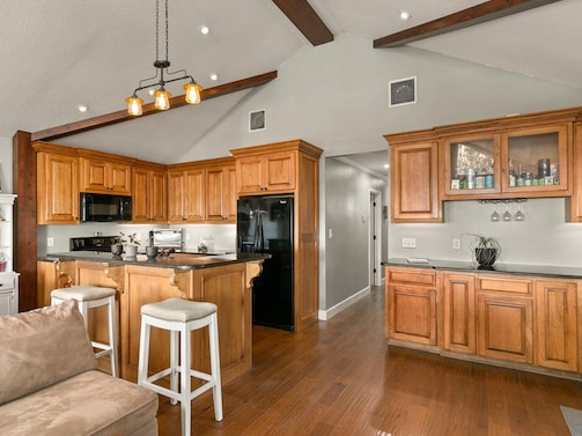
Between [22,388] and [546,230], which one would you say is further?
[546,230]

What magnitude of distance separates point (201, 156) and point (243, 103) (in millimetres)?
1261

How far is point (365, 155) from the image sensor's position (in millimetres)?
5306

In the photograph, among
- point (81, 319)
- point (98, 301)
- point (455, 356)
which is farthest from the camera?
point (455, 356)

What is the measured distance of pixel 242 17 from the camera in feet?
13.0

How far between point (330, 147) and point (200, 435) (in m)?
3.82

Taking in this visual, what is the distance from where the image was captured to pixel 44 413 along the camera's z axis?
4.88ft

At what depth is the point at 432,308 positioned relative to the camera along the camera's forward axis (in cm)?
363

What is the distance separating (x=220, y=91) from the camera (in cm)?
492

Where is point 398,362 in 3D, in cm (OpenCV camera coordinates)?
(108, 146, 346)

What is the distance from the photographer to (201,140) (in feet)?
20.3

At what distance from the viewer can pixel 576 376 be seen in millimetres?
3051

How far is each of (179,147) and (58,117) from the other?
2.08m

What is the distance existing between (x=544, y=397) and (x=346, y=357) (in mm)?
1665

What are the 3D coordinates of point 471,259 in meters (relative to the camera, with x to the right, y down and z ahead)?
(2.06, 0.47, 3.91)

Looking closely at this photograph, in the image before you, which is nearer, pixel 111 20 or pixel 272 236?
pixel 111 20

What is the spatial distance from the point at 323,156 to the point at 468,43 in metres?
2.23

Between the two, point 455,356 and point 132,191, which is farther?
point 132,191

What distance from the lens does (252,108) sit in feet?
18.4

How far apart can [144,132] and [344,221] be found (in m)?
3.49

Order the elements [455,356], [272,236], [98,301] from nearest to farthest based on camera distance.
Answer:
[98,301]
[455,356]
[272,236]

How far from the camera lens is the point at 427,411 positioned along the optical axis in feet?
8.43

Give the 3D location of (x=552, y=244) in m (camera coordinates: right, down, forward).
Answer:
(2.70, 0.27, 3.54)
